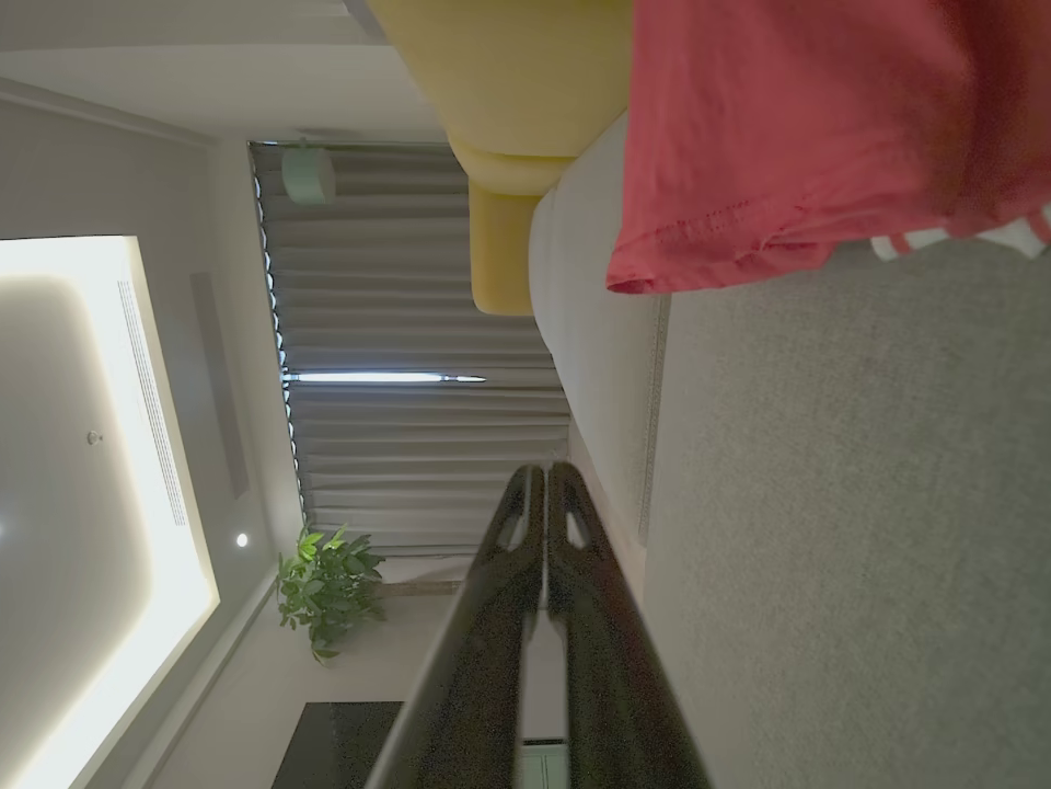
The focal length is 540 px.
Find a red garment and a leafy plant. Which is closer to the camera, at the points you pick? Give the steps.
Red garment: at (853, 118), depth ≈ 11.7 cm
Leafy plant: at (327, 576), depth ≈ 333.5 cm
Depths: 11.7 < 333.5
Closer to the camera: red garment
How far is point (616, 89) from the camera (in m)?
0.71
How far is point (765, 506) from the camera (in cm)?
22.6
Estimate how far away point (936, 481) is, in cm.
14.2
